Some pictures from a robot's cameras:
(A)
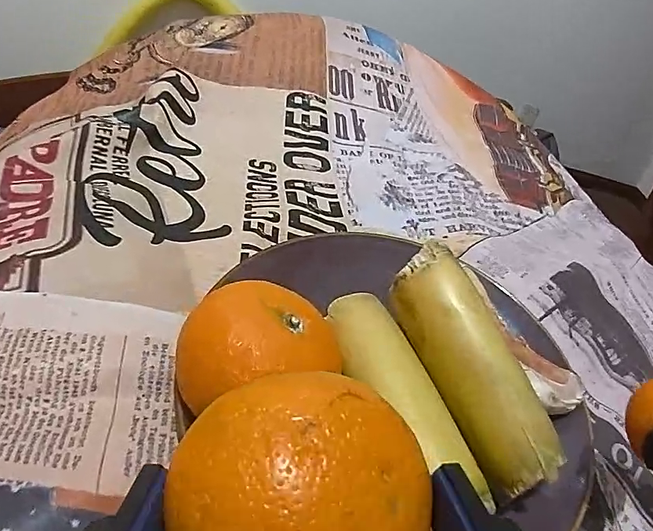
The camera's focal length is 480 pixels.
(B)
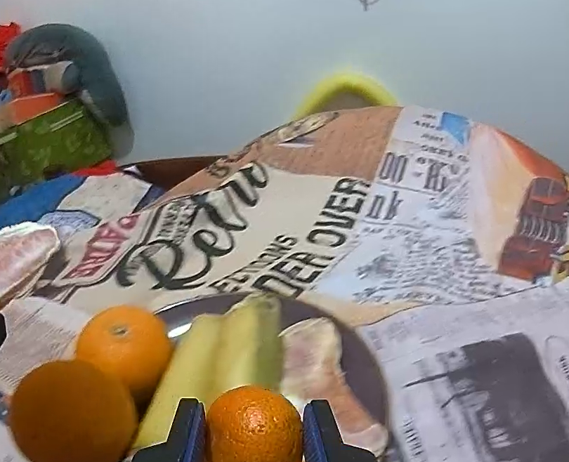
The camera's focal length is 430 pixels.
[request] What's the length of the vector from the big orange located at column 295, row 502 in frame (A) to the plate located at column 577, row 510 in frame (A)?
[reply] approx 15.9 centimeters
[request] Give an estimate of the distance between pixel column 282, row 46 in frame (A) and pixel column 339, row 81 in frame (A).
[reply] Around 8.1 centimeters.
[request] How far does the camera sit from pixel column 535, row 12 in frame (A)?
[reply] The camera is 139.7 centimeters from pixel column 535, row 12 in frame (A).
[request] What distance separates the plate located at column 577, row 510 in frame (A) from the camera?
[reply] About 16.9 centimeters.
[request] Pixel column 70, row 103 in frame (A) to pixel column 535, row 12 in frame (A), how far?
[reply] It comes to 153.4 centimeters.
